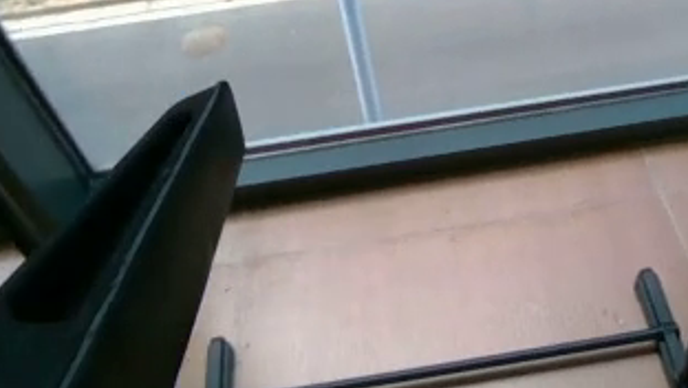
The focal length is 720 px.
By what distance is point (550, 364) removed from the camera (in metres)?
1.23

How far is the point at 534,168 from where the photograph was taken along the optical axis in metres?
1.51

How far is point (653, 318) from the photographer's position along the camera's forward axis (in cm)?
121.6

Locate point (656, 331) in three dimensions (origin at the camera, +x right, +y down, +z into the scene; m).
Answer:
(0.528, 0.237, 1.184)

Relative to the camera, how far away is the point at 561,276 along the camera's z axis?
1.34 m

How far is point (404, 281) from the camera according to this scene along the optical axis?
4.622ft

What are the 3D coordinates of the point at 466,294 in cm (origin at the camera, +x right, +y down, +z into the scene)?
(23.1, 18.9, 136.2)

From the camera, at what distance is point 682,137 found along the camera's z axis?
1.49 m

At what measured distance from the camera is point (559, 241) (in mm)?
1385

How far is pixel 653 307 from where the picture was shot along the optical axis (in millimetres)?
1227

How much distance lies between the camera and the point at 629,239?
4.438 feet
